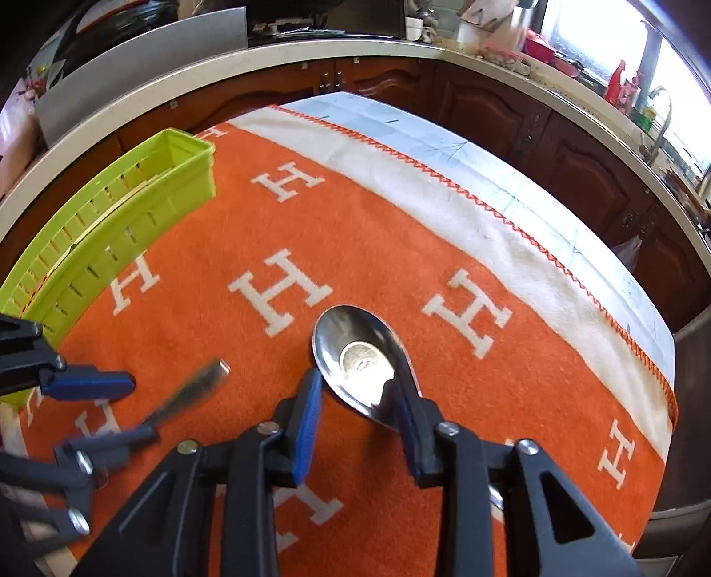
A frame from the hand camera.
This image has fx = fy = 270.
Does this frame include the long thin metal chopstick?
no

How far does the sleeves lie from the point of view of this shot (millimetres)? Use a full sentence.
I don't see any sleeves in this image.

